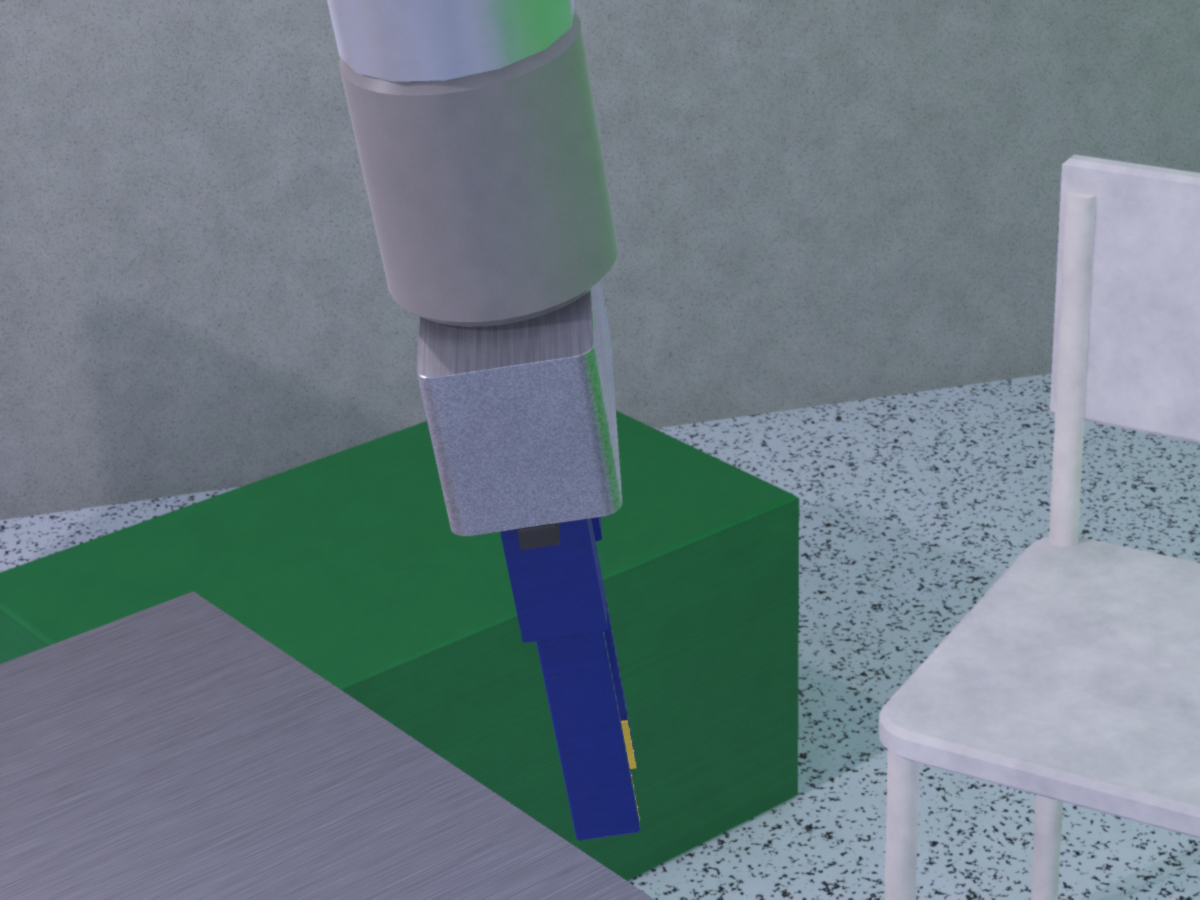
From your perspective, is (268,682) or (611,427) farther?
(268,682)

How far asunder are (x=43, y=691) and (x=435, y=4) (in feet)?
2.925

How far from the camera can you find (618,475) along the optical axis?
2.104ft

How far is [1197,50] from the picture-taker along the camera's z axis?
390.2 cm

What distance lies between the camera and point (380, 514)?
2.830 m

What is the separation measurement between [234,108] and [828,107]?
33.66 inches

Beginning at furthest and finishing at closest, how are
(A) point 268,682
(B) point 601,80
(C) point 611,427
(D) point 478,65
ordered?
(B) point 601,80
(A) point 268,682
(C) point 611,427
(D) point 478,65

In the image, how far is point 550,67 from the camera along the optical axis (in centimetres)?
60.5

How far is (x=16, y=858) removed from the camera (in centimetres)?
126.5

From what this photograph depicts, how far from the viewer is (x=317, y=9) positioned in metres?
3.528

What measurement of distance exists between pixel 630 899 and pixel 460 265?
2.138 ft

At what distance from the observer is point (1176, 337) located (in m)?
2.428

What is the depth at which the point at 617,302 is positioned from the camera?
3.823 meters

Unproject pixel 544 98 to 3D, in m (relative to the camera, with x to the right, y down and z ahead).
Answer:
(-0.013, -0.081, 0.606)

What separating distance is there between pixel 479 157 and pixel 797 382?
3.366 metres

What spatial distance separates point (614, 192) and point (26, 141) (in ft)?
2.705

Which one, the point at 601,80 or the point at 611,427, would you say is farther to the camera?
the point at 601,80

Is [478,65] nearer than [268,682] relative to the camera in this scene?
Yes

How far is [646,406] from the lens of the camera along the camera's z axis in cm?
390.6

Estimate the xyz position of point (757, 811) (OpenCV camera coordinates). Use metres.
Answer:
(0.178, 0.409, 2.971)

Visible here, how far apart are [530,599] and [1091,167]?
182.2 centimetres

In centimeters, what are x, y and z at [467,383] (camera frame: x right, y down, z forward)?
(-3.1, -1.6, 61.6)

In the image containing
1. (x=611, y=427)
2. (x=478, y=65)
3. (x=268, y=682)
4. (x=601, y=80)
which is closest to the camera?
(x=478, y=65)
